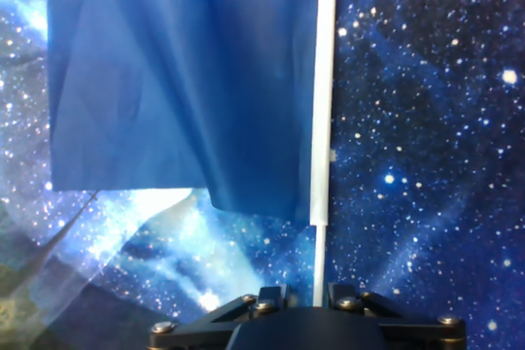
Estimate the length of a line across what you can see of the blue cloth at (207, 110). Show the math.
Actual span ≈ 15.7 cm
Endpoints: (51, 110), (311, 110)
Span in the image = 311 − 51 = 260 px
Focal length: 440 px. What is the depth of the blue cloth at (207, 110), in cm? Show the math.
Distance = focal length × actual span ÷ span in the image = 440 × 15.7 ÷ 260 = 26.6 cm
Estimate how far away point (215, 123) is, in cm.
25.9
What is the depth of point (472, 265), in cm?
25.4
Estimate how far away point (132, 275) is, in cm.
26.3
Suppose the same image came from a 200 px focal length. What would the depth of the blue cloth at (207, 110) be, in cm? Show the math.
Distance = focal length × actual span ÷ span in the image = 200 × 15.7 ÷ 260 = 12.1 cm
